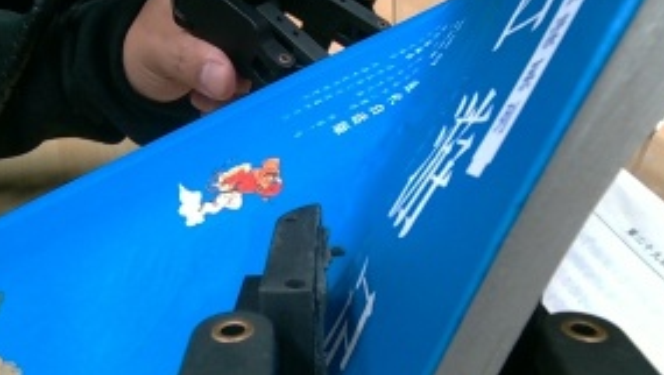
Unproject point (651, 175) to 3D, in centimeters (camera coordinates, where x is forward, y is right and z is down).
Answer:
(31.6, 20.0, -0.7)

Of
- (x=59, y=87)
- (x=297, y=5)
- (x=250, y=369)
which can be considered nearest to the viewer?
(x=250, y=369)

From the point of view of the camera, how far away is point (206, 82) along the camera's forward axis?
22.4cm

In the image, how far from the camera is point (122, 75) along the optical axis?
0.866 feet

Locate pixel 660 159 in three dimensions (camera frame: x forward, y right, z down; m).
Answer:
(0.326, 0.213, -0.018)

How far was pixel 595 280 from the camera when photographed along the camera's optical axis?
0.854 ft

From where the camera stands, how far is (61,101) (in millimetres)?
292

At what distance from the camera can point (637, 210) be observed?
0.967 ft

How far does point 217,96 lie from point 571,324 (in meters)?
0.19

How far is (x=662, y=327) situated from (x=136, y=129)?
29.1 centimetres

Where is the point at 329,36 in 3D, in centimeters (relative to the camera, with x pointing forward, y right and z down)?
(26.1, -0.1, -7.7)

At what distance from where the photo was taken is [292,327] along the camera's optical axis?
7.6cm

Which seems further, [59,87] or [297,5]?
[59,87]

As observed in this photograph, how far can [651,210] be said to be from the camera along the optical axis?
0.29 metres

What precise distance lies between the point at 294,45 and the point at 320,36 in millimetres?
55

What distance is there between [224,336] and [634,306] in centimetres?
24.5

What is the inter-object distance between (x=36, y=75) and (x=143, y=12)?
87mm

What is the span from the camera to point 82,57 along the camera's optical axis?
0.26 metres

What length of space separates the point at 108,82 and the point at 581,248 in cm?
27.1

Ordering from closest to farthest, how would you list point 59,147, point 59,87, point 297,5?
point 297,5
point 59,87
point 59,147

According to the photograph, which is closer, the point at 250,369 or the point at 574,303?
the point at 250,369

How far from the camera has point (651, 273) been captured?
0.26 m
